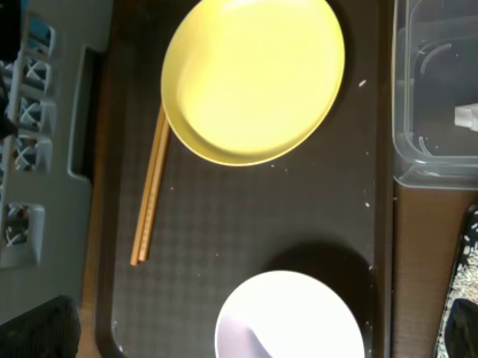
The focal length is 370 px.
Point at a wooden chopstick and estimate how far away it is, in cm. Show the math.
Pixel: (141, 241)
Endpoints: (138, 262), (165, 117)
Size in the image = √((165 − 138)² + (262 − 117)²) = 147 px
True size ≈ 15.6 cm
Depth = focal length × true size ÷ size in the image = 370 × 15.6 ÷ 147 = 39.3 cm
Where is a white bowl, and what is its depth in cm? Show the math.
Pixel: (290, 351)
Endpoints: (215, 336), (361, 336)
Size in the image = 361 − 215 = 146 px
True size ≈ 11.7 cm
Depth = focal length × true size ÷ size in the image = 370 × 11.7 ÷ 146 = 29.7 cm
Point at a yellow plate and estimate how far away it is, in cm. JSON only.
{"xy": [254, 62], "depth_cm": 36.5}
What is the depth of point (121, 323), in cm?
39.6
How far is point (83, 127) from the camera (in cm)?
42.1
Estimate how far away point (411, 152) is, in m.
0.30
